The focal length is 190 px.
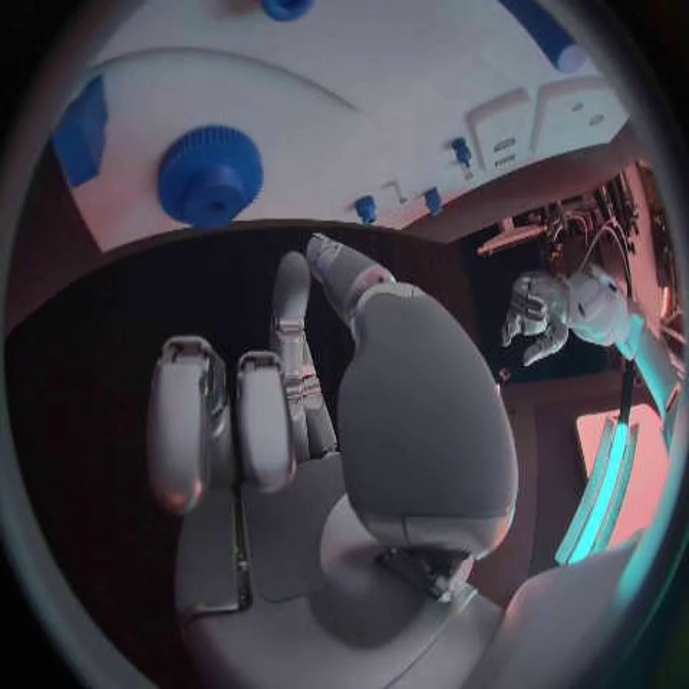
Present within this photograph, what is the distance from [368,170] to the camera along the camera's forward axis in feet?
0.450

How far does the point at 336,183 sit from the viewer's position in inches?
5.63

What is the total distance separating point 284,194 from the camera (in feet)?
0.439

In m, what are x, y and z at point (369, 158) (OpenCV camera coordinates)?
(0.023, -0.115, 0.123)

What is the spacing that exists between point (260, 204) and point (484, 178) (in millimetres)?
278

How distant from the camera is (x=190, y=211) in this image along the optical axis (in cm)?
7.7

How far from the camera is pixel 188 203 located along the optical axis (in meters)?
0.071

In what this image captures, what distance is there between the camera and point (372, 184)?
0.524ft

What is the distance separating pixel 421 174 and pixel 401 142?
0.215 feet

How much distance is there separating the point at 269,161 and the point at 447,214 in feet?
1.120

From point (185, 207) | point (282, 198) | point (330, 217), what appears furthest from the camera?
point (330, 217)

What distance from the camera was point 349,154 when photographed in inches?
4.45

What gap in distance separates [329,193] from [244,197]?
0.287ft

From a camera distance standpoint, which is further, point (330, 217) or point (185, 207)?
point (330, 217)

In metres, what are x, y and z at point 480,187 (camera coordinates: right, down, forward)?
(0.209, -0.187, 0.207)

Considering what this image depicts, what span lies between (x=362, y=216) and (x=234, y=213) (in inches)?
5.29

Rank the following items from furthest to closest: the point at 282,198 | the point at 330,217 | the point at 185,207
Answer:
the point at 330,217
the point at 282,198
the point at 185,207

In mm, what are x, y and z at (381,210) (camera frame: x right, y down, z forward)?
(52, -137, 221)

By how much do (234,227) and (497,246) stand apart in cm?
168.4

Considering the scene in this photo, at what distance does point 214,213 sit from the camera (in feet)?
0.291

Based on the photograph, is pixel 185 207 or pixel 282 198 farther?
pixel 282 198

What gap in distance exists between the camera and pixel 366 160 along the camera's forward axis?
0.124 m
